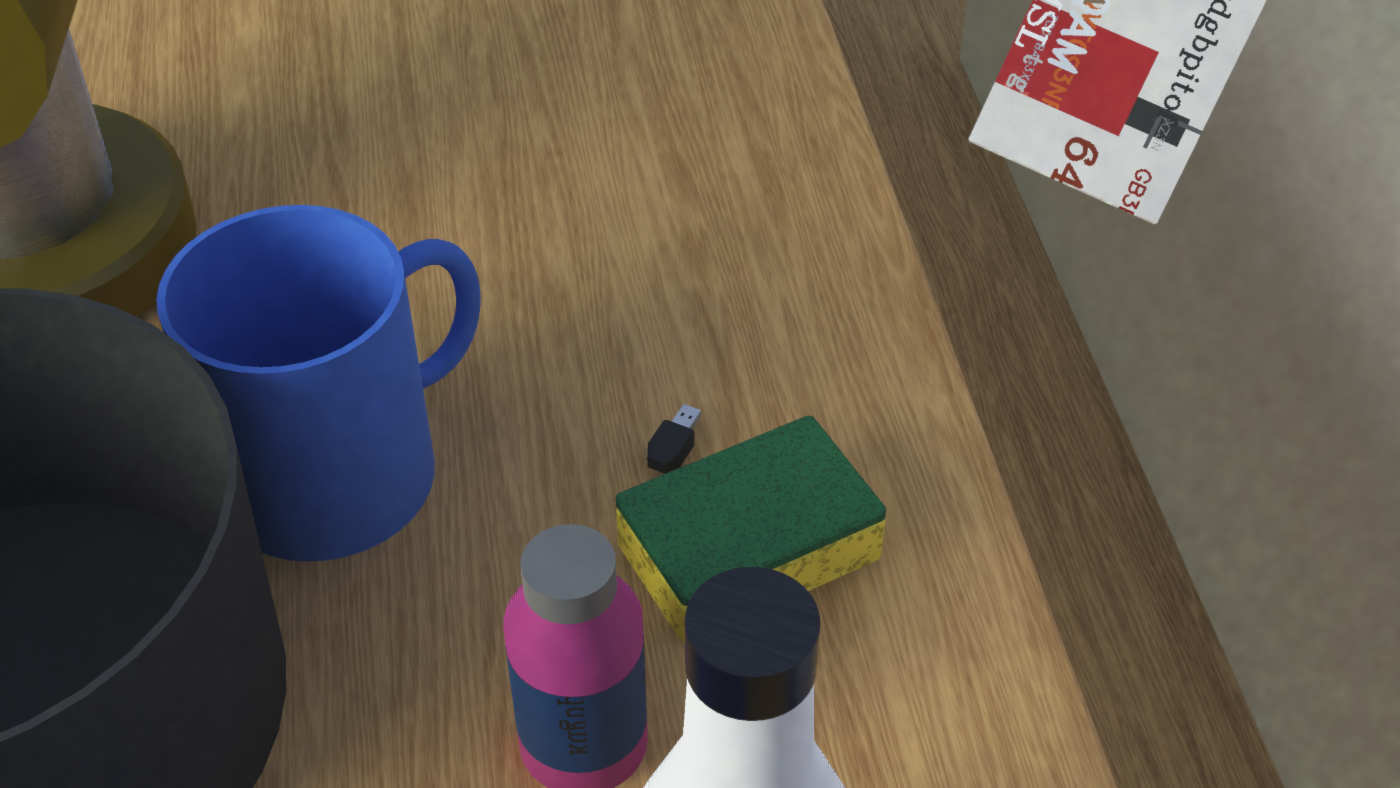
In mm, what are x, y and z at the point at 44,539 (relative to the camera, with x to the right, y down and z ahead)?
(-254, 56, 709)

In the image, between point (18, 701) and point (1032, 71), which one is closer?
point (18, 701)

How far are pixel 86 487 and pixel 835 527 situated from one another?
0.960 feet

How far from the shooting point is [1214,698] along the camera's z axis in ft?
4.558

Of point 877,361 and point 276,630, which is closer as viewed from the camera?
point 276,630

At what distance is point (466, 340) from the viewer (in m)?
0.738

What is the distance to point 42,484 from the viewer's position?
0.714 metres

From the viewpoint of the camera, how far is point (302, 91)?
909 millimetres

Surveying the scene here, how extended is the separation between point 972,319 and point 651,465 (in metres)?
0.978

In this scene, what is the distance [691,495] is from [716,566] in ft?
0.115

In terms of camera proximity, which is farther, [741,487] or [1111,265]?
[1111,265]

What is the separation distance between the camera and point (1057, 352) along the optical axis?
164.1 centimetres

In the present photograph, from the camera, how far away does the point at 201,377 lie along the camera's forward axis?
2.018 ft

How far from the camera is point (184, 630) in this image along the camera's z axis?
55.6cm

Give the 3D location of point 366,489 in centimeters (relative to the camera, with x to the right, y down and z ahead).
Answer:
(-12.5, 3.6, 68.8)

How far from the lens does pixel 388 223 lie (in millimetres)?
841

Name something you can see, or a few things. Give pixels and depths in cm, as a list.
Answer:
- plug (673, 440): 73.6 cm
- sponge (751, 517): 68.2 cm

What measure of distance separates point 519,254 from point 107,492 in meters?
0.213
